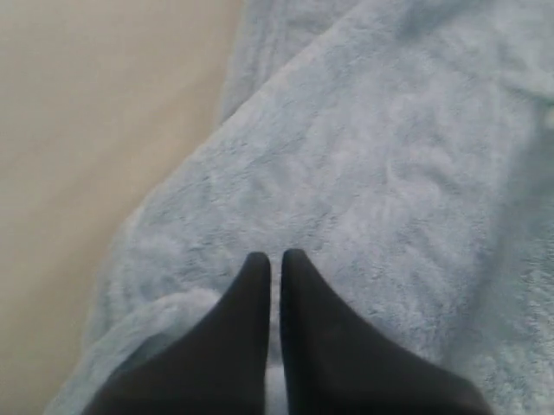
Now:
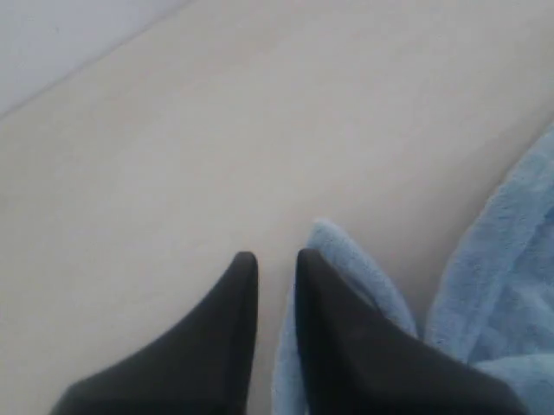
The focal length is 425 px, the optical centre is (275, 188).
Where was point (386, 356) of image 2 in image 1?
on the gripper
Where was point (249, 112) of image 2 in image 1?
out of view
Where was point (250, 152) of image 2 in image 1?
out of view
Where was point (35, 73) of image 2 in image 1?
out of view
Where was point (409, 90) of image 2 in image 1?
out of view
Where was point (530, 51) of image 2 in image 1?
out of view
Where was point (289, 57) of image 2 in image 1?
out of view
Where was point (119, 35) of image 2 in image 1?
out of view
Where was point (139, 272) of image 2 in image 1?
out of view
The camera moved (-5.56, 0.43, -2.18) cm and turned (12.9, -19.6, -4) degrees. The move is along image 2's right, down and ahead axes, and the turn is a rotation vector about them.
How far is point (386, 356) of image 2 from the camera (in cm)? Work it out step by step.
In image 1: it moves with the camera, so can't triangulate
Depth by eye: about 6.5 cm
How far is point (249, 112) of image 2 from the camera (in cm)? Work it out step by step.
In image 1: out of view, so can't triangulate
Depth by eye: about 35.0 cm
